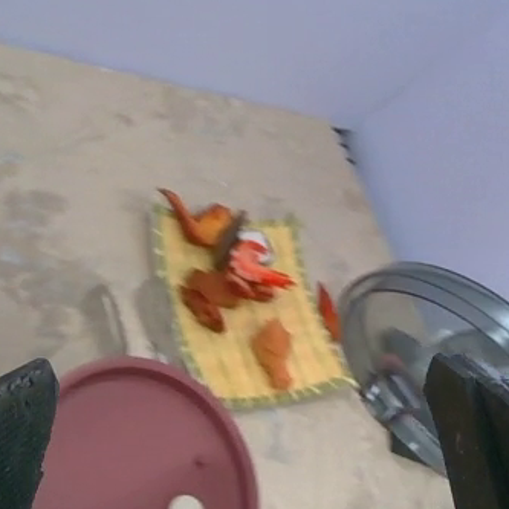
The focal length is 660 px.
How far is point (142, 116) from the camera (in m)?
0.741
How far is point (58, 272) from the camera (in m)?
0.564
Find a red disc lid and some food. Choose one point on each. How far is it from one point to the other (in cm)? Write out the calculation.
Red disc lid: pixel (147, 477), depth ≈ 34.8 cm
Food: pixel (272, 340), depth ≈ 65.5 cm
Difference in the image plane ≈ 6.8 cm
Depth difference = 65.5 - 34.8 = 30.7 cm
Distance = sqrt(difference in the image plane^2 + depth difference^2) = sqrt(6.8^2 + 30.7^2) = 31.4 cm
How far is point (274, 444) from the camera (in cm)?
63.7
